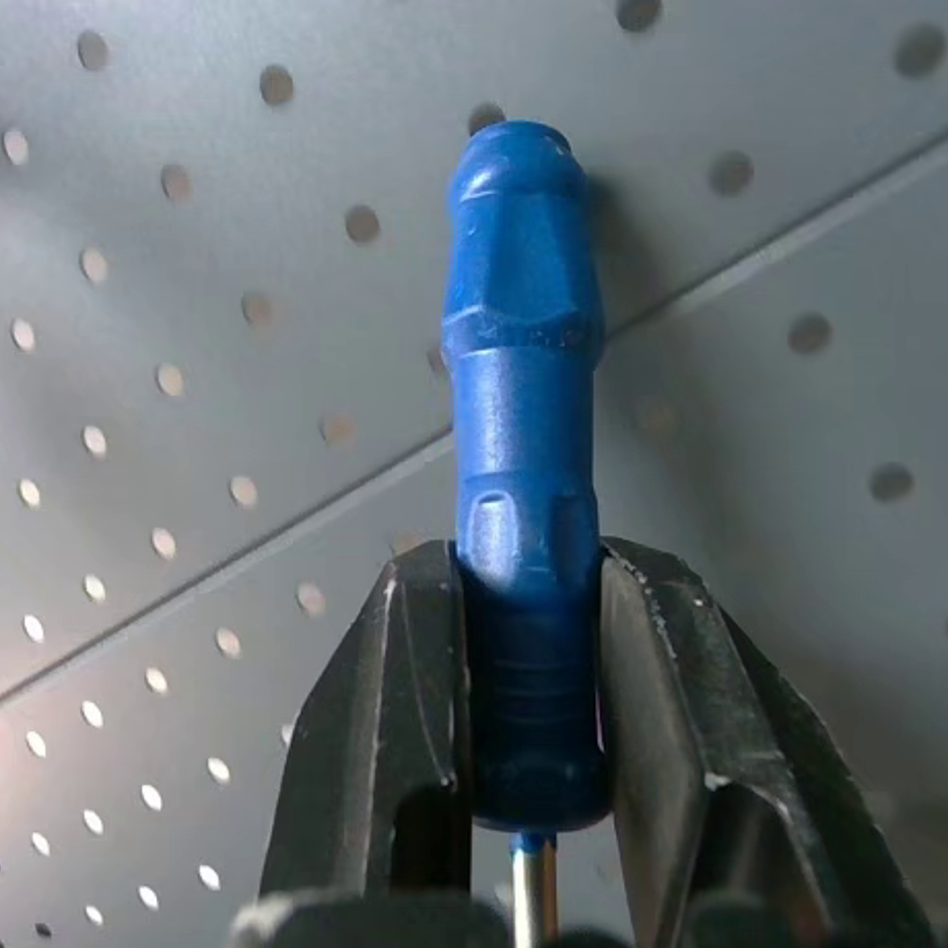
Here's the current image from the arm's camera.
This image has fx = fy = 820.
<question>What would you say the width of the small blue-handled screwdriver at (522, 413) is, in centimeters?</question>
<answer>Close to 1.6 centimeters.</answer>
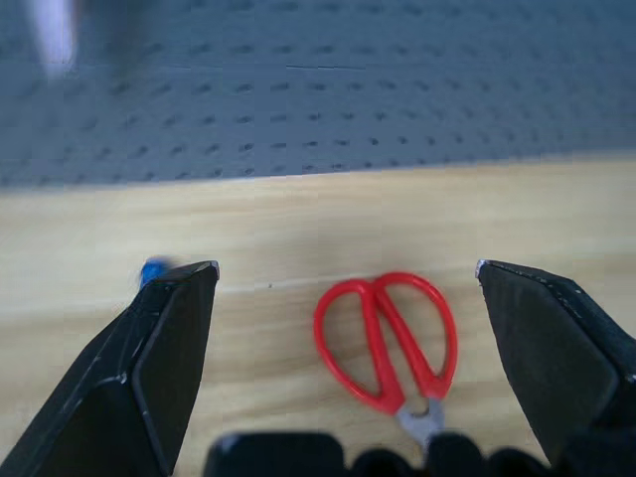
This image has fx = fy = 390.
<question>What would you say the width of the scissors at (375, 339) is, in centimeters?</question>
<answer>Close to 8.9 centimeters.</answer>
